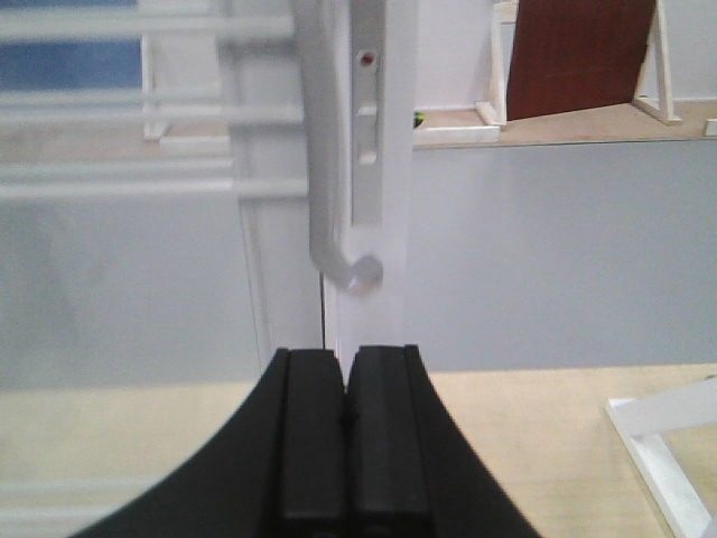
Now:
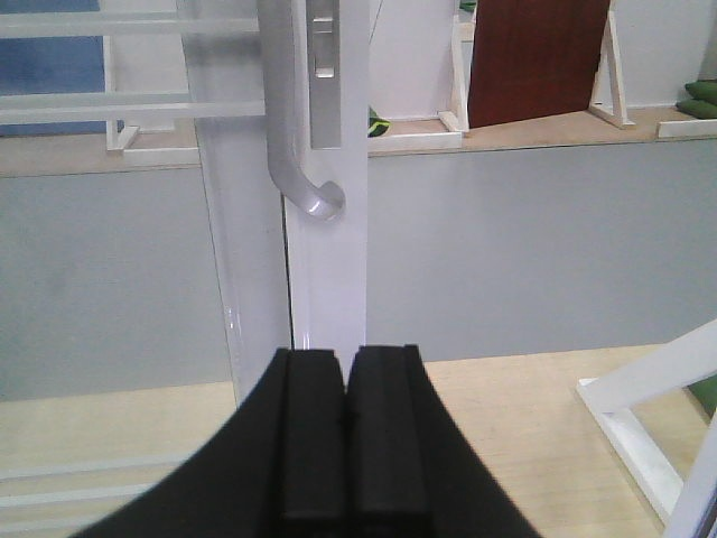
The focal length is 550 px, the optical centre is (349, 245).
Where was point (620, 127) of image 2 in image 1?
[665, 122]
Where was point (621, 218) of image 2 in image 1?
[661, 223]
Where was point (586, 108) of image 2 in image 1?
[630, 100]
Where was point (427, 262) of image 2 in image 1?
[458, 265]
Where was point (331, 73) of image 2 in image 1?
[373, 158]
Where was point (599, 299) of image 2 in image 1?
[634, 312]
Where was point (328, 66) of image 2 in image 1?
[371, 151]
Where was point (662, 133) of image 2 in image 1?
[710, 131]
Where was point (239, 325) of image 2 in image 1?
hidden
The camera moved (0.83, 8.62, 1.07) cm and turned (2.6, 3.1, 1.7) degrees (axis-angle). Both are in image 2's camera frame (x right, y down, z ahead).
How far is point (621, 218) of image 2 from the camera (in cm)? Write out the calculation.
In image 1: (661, 223)
Lens distortion: small
Without the rotation = (661, 223) rotated by (-2.6, -3.1, -1.7) degrees = (622, 240)
Shift in y = 240 - 218 = 22 px
Pixels from centre = 240 - 245 = -5 px
Depth = (focal length * move down - pixels from centre * move ahead) / shift = (550 * 8.62 - (-5) * 1.07) / 22 = (4741 - (-5.35)) / 22 = 4746.35 / 22 = 215.7 cm
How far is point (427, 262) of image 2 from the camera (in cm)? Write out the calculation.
In image 1: (458, 265)
Lens distortion: small
Without the rotation = (458, 265) rotated by (-2.6, -3.1, -1.7) degrees = (429, 287)
Shift in y = 287 - 262 = 25 px
Pixels from centre = 287 - 245 = 42 px
Depth = (focal length * move down - pixels from centre * move ahead) / shift = (550 * 8.62 - 42 * 1.07) / 25 = (4741 - 44.94) / 25 = 4696.06 / 25 = 187.8 cm
